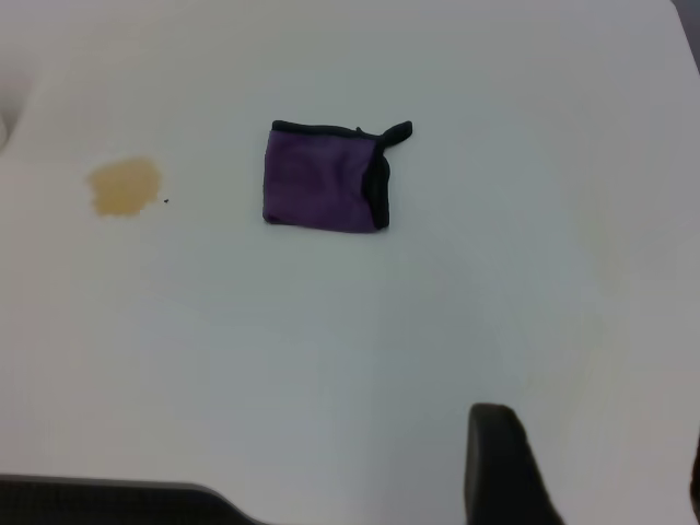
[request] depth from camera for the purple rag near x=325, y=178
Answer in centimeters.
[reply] That's 60.2 cm.
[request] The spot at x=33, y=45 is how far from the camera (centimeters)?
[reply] Close to 69.4 cm.
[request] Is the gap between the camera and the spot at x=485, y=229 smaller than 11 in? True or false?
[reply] False
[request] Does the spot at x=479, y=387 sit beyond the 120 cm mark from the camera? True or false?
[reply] False
